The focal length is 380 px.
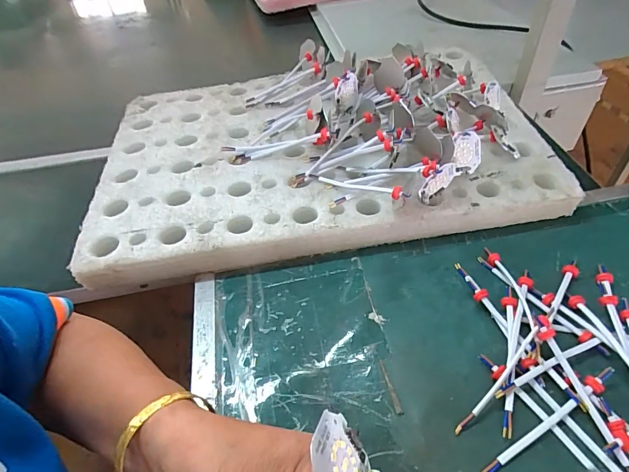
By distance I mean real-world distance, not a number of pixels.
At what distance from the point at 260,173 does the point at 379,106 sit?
178mm

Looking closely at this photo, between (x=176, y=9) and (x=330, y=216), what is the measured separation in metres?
1.688

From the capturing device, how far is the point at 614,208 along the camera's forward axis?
431 mm

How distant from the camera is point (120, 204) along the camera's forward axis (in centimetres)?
46.0

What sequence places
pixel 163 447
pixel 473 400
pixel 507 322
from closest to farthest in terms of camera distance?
1. pixel 163 447
2. pixel 473 400
3. pixel 507 322

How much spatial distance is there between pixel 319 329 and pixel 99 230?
0.860ft

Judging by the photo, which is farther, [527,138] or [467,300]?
[527,138]

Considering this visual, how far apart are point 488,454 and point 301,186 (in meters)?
0.323

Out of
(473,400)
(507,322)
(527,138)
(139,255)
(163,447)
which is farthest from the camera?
(527,138)

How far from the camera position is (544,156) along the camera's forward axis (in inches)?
17.63

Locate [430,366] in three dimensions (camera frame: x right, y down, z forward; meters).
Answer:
(0.101, 0.113, 0.310)

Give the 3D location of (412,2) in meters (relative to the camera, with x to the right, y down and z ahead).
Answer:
(0.238, -0.556, 0.939)

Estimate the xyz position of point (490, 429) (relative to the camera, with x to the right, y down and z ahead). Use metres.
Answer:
(0.134, 0.148, 0.267)

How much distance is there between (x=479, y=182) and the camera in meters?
0.428

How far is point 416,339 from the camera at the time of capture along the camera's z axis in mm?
330

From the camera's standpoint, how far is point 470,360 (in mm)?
309

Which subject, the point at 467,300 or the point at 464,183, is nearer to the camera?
the point at 467,300

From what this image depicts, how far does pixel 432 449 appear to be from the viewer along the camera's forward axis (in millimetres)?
265

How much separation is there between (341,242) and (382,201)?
0.066 metres

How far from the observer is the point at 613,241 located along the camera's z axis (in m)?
0.394

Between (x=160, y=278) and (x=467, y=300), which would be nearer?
(x=467, y=300)

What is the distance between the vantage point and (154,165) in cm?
50.4

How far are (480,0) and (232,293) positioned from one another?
1.070 meters
